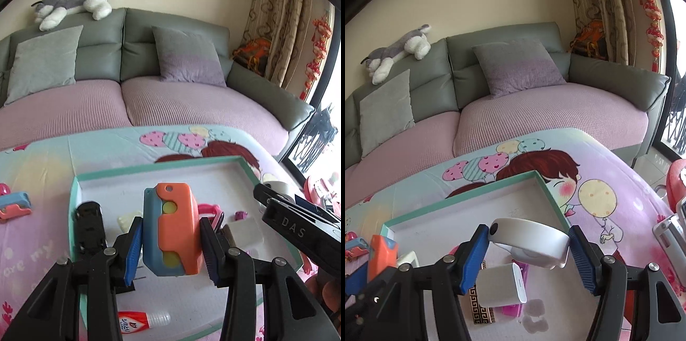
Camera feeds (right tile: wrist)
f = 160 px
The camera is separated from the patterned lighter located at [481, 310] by 11.8 centimetres.
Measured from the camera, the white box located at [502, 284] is 12.1 centimetres away.
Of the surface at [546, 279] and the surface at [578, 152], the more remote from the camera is the surface at [578, 152].
